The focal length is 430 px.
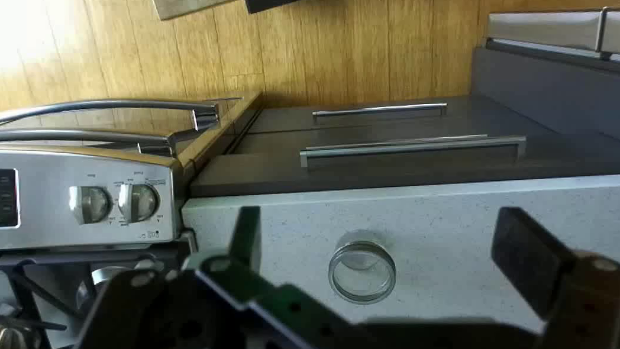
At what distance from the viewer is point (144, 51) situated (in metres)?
1.397

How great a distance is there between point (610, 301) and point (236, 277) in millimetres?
86

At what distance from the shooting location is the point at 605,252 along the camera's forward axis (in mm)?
605

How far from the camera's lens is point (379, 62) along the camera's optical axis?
140.8 cm

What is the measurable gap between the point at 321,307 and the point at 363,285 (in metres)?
0.566

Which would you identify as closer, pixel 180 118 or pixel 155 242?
pixel 155 242

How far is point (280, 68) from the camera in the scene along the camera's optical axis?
1.417 m

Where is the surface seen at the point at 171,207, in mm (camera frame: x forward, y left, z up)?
(601, 194, -46)

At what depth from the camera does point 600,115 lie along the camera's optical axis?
2.490ft

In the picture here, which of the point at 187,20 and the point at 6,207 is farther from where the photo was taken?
the point at 187,20

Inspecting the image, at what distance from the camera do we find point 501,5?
1333 mm

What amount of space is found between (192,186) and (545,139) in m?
0.563

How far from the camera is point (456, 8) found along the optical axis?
134.1 centimetres

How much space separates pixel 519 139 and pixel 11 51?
5.048 ft

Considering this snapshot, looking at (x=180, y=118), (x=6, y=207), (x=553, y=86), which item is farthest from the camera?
(x=180, y=118)

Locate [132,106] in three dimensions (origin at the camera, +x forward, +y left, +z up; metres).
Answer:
(1.082, 0.447, 0.172)

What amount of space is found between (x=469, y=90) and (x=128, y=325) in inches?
58.27

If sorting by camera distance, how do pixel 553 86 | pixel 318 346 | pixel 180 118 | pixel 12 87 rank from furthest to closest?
pixel 12 87
pixel 180 118
pixel 553 86
pixel 318 346

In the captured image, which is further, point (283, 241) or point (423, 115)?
point (423, 115)

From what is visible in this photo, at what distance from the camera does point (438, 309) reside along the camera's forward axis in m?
0.647

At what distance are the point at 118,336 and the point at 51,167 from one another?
23.40 inches

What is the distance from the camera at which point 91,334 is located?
89mm

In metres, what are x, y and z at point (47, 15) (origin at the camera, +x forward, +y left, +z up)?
(1.362, 0.836, 0.507)
